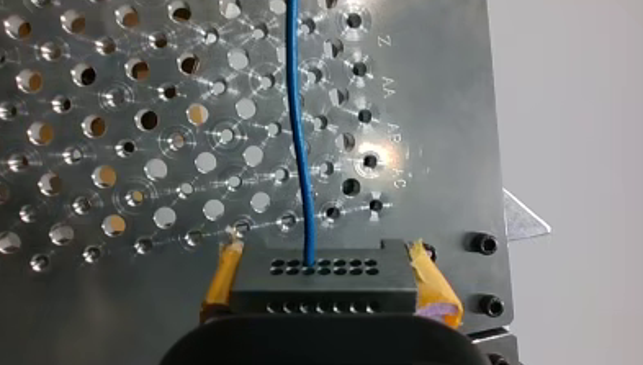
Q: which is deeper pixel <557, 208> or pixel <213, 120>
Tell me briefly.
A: Pixel <557, 208> is deeper.
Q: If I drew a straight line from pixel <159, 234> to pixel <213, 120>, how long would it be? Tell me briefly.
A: Roughly 5.2 cm in a straight line.
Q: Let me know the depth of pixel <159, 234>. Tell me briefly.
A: 20.3 cm from the camera.
